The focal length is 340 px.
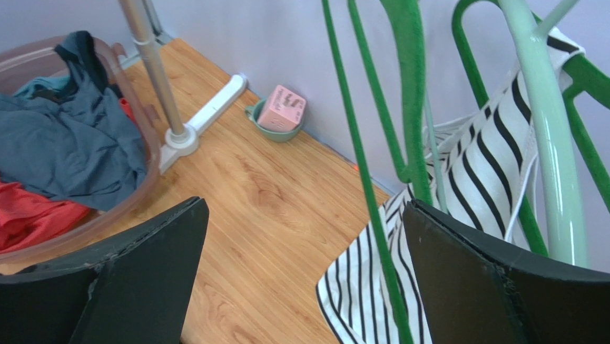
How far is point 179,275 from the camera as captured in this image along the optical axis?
0.389 feet

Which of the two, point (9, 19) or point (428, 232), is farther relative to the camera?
point (9, 19)

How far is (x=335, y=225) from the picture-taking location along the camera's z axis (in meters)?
0.599

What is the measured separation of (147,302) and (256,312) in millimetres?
467

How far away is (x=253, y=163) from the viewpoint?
647 millimetres

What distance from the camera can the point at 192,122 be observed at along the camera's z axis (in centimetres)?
65.8

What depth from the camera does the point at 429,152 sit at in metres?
0.345

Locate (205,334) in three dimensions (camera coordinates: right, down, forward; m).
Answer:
(-0.148, 0.240, 0.506)

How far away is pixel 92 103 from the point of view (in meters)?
0.607

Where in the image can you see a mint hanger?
(543, 134)

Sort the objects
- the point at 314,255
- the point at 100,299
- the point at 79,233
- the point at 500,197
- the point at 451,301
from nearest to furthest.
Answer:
1. the point at 100,299
2. the point at 451,301
3. the point at 500,197
4. the point at 79,233
5. the point at 314,255

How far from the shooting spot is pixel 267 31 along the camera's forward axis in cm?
56.1

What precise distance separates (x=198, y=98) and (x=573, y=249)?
690 millimetres

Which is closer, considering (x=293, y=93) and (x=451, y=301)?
(x=451, y=301)

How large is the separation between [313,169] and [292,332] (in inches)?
11.14

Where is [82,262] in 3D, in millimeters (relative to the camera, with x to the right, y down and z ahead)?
(-51, 21, 77)

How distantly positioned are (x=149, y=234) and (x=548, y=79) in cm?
16.3

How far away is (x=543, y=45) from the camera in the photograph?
0.142 metres
